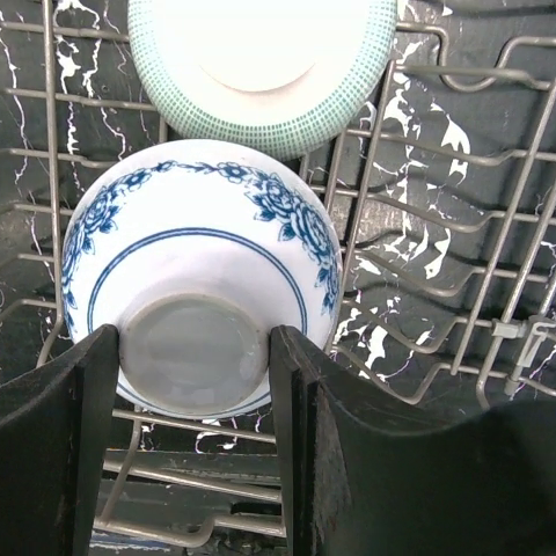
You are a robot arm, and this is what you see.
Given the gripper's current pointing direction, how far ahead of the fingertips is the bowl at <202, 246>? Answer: 0.015 metres.
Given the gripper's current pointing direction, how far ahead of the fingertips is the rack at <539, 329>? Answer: 0.046 metres.
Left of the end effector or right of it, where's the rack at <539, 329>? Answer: Right.
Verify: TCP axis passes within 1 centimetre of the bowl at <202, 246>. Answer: No.
